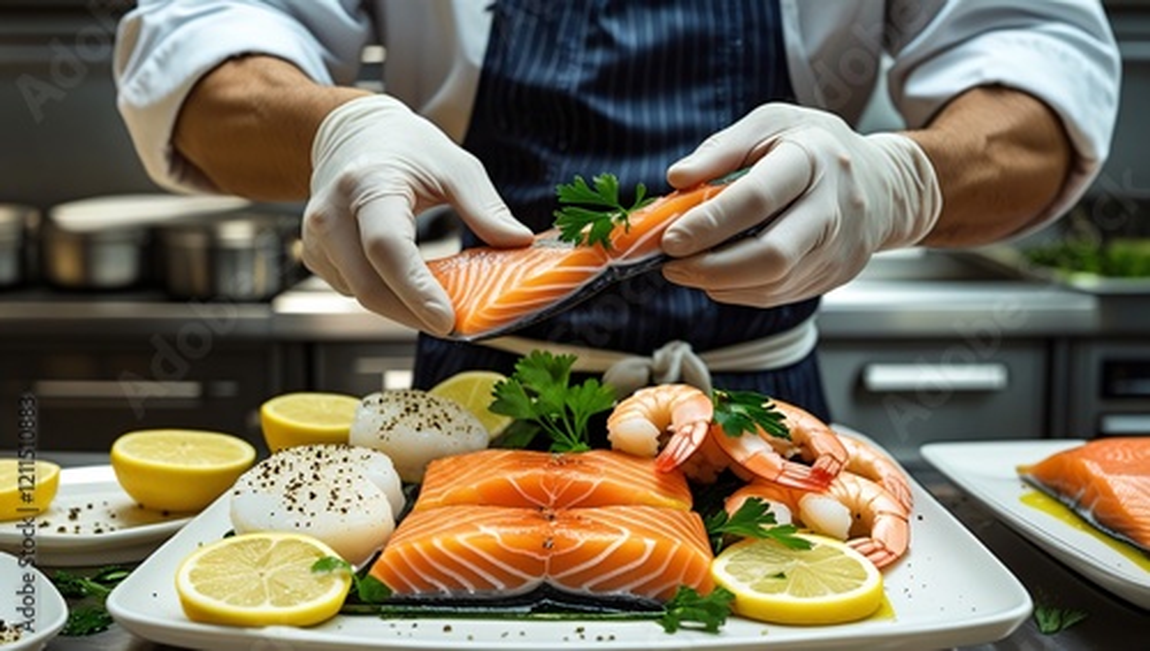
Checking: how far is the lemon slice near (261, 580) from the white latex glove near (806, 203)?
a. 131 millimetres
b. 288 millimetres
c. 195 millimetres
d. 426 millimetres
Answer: b.
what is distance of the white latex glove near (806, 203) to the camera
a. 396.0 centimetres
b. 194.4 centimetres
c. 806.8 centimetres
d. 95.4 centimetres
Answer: d.
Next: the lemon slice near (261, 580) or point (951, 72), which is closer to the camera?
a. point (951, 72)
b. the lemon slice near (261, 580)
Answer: b.
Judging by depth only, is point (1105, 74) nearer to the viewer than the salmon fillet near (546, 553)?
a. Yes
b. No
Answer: b.
